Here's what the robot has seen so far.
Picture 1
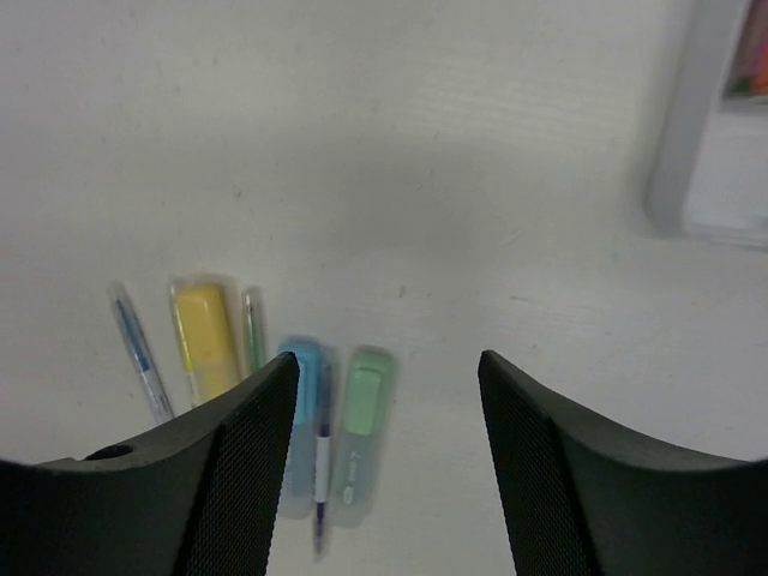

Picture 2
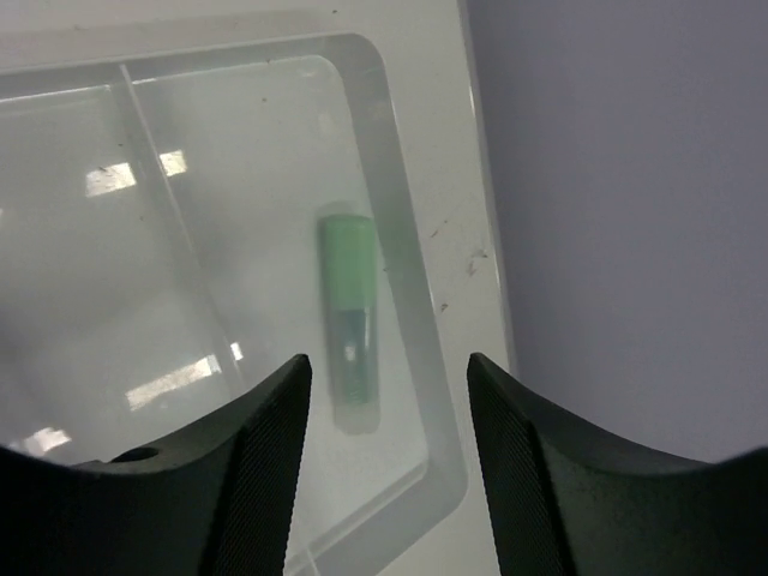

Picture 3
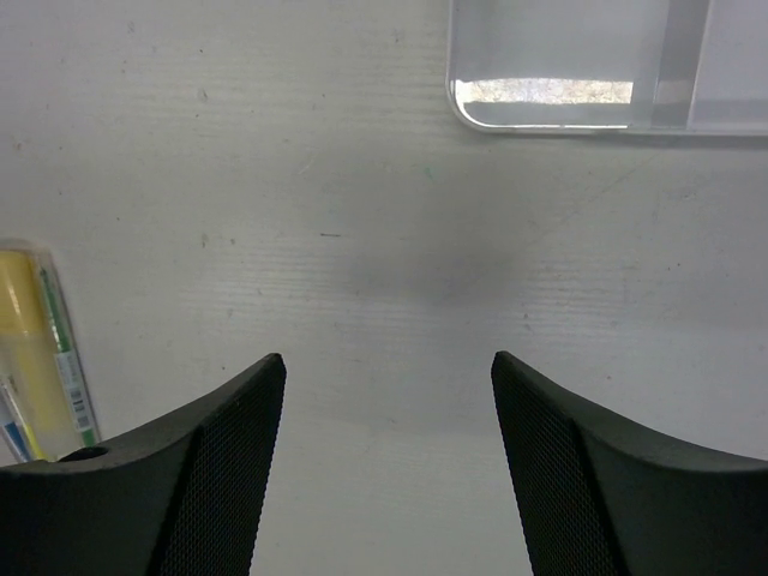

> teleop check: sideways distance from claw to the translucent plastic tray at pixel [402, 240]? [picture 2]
0.6 centimeters right.
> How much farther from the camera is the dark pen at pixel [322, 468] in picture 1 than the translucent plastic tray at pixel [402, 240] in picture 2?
5.2 centimeters.
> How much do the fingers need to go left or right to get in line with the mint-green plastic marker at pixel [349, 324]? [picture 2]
2.2 centimeters left.
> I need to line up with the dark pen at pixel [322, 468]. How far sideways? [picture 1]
4.3 centimeters left.
